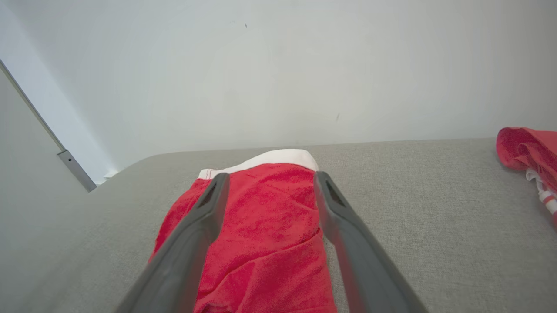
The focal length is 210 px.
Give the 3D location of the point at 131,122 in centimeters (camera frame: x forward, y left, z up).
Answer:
(82.5, 57.7, 20.1)

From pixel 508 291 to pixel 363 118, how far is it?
435 millimetres

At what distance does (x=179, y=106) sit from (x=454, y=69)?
73.5 cm

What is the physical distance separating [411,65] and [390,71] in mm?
41

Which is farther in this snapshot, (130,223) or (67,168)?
(67,168)

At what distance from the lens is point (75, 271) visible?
0.29m

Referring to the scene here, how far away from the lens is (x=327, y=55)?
475mm

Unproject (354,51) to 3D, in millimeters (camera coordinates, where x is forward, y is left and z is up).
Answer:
(453, -163, 262)

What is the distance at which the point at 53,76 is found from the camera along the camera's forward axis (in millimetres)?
863

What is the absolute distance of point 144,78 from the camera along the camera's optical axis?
693 mm

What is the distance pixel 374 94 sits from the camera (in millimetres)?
482

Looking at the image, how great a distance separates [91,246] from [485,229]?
0.52 metres

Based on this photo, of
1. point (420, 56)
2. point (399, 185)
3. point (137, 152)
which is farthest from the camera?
point (137, 152)

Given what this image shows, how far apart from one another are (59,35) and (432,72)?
3.958ft

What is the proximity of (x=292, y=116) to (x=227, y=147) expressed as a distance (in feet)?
0.85

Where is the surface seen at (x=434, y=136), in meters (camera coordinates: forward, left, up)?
(0.481, -0.357, 0.084)

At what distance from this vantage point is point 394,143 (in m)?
0.37

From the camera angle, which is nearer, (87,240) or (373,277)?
(373,277)

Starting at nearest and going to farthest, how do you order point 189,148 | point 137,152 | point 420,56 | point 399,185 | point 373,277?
1. point 373,277
2. point 399,185
3. point 420,56
4. point 189,148
5. point 137,152

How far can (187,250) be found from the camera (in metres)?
0.07

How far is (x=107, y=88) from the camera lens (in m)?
0.78

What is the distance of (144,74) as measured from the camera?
683 mm

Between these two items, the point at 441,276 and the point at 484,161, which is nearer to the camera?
the point at 441,276
